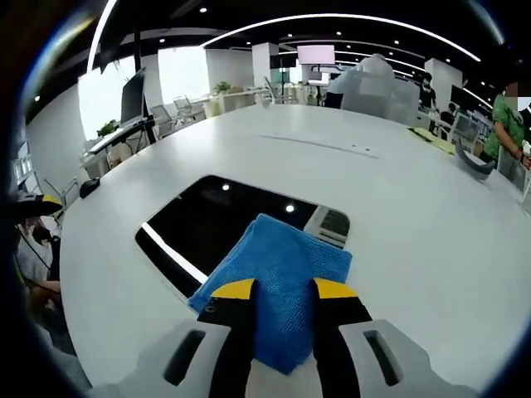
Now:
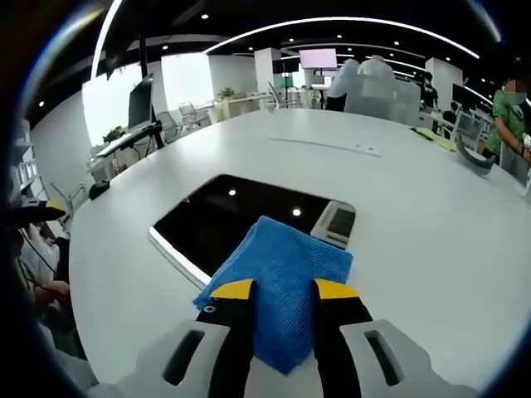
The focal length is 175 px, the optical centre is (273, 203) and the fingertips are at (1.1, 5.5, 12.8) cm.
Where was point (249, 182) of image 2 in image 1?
[238, 183]
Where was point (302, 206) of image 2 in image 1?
[295, 203]
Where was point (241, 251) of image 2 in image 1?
[240, 250]
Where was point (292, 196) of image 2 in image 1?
[283, 198]
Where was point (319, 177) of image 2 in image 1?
[311, 178]
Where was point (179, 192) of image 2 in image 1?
[172, 189]
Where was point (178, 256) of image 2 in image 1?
[173, 254]
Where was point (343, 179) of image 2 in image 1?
[337, 181]
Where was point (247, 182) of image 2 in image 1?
[236, 183]
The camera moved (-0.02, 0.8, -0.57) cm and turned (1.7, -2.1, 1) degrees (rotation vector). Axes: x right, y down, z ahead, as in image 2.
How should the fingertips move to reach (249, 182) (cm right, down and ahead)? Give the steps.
Match in image 1: (238, 183)
Lens distortion: small
Corrected for the turn = (238, 183) rotated by (-1.7, 2.1, -1) degrees = (244, 189)
Shift in y = 189 - 182 = 7 px, too small to triangulate
Depth ≈ 27.1 cm
Right of the camera = (x - centre x) × depth / focal length = (249 - 273) × 27.1 / 175 = -3.7 cm
Down from the camera = (y - centre y) × depth / focal length = (182 - 203) × 27.1 / 175 = -3.3 cm
Offset = (right, down, depth) - fingertips = (-3.7, -3.3, 27.1) - (1.1, 5.5, 12.8) = (-4.8, -8.8, 14.3) cm
Would closing now pinch that exact spot? no
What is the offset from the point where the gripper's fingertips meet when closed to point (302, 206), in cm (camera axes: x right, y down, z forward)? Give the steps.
Match in image 1: (295, 203)
Lens distortion: small
Corrected for the turn = (295, 203) rotated by (-1.7, 2.1, -1) degrees = (302, 208)
Shift in y = 208 - 206 = 2 px, too small to triangulate
Depth ≈ 21.2 cm
Right of the camera = (x - centre x) × depth / focal length = (302 - 273) × 21.2 / 175 = 3.5 cm
Down from the camera = (y - centre y) × depth / focal length = (206 - 203) × 21.2 / 175 = 0.4 cm
Offset = (right, down, depth) - fingertips = (3.5, 0.4, 21.2) - (1.1, 5.5, 12.8) = (2.4, -5.1, 8.4) cm
Would closing now pinch that exact spot? no
